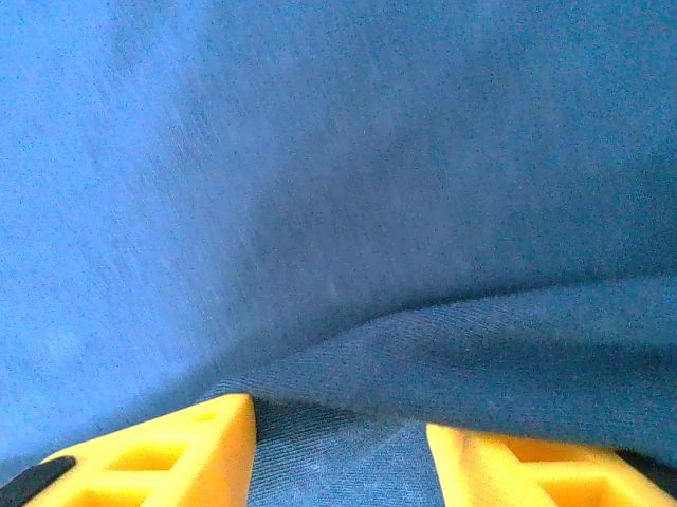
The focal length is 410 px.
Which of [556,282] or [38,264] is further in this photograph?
[38,264]

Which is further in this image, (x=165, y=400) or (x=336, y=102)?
(x=165, y=400)

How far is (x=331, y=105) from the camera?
8.6 cm

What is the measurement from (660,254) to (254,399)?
0.281ft

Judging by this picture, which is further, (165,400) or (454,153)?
(165,400)

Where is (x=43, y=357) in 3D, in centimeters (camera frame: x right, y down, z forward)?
(-9.0, 3.2, 12.5)

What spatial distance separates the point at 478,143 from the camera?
0.08 meters

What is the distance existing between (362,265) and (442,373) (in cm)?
2.8

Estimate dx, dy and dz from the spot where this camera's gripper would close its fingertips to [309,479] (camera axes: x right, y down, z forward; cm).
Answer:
(-0.8, 1.7, 0.3)

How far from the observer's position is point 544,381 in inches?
2.85

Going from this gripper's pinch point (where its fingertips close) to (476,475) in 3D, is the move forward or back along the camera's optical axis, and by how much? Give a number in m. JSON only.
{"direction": "back", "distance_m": 0.026}

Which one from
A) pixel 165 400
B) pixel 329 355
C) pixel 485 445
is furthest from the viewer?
pixel 165 400

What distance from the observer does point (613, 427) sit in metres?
0.06

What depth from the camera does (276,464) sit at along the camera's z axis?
95mm

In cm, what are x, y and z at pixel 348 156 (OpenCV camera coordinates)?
(0.2, -2.0, 8.7)

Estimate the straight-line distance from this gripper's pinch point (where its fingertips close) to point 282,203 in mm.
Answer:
49

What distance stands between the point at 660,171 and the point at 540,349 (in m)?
0.04

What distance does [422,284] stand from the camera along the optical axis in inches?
3.47

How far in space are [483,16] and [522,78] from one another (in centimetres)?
1.3

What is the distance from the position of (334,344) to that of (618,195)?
6.1 cm

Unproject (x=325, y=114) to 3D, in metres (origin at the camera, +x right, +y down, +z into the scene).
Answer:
(-0.003, -0.029, 0.087)

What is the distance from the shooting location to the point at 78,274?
4.50 inches

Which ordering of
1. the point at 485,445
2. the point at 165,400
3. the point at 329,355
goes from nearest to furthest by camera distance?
the point at 485,445, the point at 329,355, the point at 165,400

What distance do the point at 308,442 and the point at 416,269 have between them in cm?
4.6

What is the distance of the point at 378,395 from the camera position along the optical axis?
80 mm

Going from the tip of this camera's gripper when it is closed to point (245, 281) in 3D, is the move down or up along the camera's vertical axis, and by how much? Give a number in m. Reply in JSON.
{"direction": "up", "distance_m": 0.029}

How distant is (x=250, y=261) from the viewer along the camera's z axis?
99 mm
